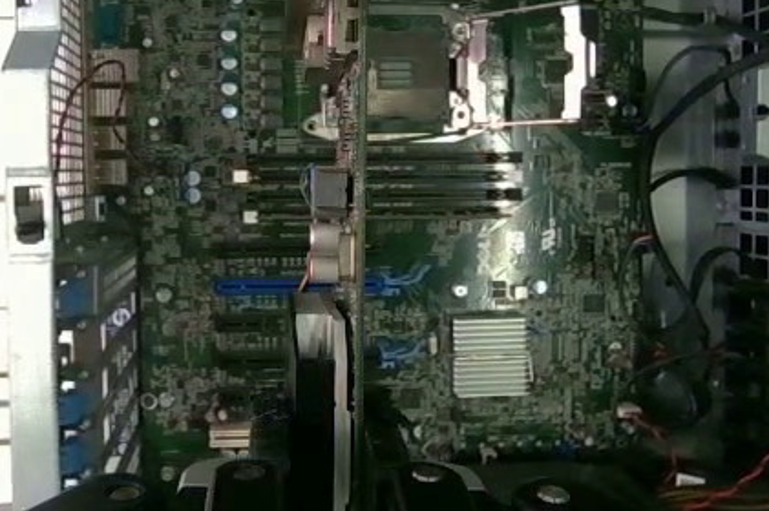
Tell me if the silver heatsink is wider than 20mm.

yes

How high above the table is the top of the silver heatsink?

22mm

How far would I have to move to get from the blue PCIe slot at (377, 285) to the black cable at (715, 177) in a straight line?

211mm

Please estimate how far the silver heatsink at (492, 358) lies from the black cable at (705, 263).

128mm

